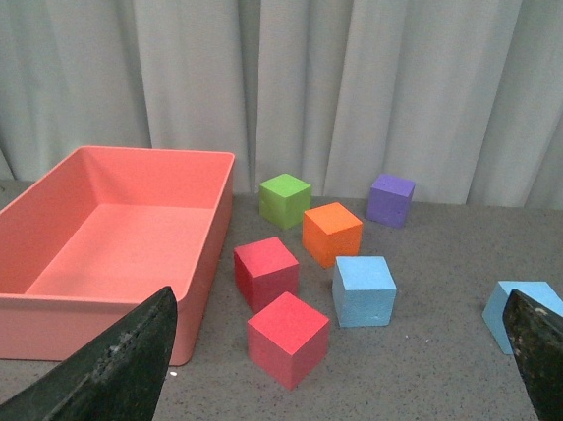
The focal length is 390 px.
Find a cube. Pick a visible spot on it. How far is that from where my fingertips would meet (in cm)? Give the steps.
Where the fingertips would meet: pixel (340, 301), depth ≈ 10.2 cm
Cube: pixel (287, 335), depth ≈ 37.5 cm
Forward = object depth - fingertip depth = 37.5 - 10.2 = 27.3 cm
Right of the fingertips ≈ -2.3 cm
Down from the fingertips ≈ 8.2 cm
Total distance = √(forward² + right² + down²) = √(27.3² + (-2.3)² + 8.2²) = 28.6 cm
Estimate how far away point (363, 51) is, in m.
0.572
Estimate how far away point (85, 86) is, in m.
0.614
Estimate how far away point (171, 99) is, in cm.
63.7
